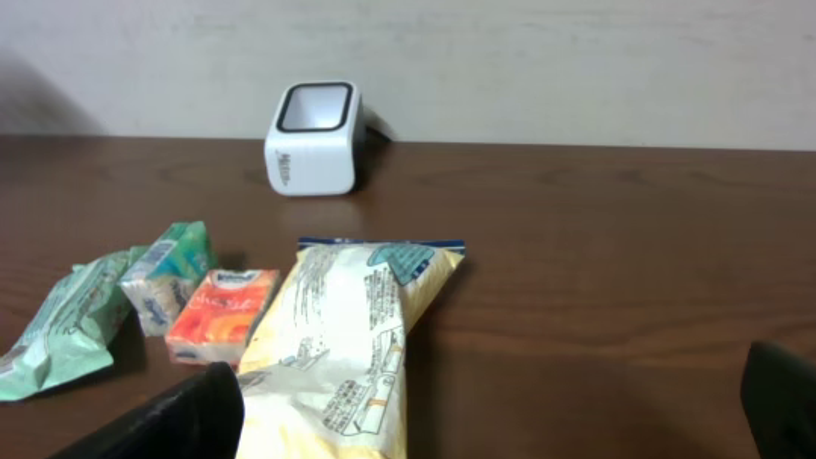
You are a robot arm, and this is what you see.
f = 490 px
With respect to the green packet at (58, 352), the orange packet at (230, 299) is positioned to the right in the frame.
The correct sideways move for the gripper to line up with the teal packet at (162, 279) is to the left.
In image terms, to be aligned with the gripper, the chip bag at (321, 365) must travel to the right.
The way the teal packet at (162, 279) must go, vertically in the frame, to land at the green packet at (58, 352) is down.
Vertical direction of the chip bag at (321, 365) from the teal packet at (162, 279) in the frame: down
